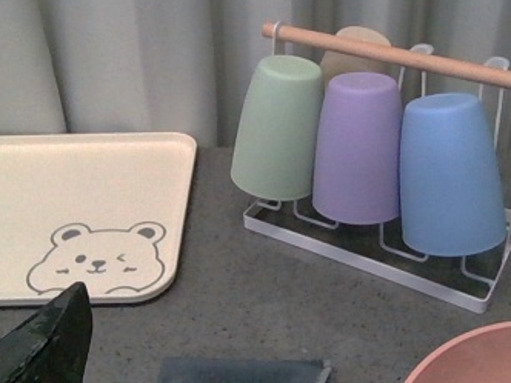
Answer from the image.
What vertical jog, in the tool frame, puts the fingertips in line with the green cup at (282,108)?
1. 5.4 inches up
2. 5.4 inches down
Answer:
2.
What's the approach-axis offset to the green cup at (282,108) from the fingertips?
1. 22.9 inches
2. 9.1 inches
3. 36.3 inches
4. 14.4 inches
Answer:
4.
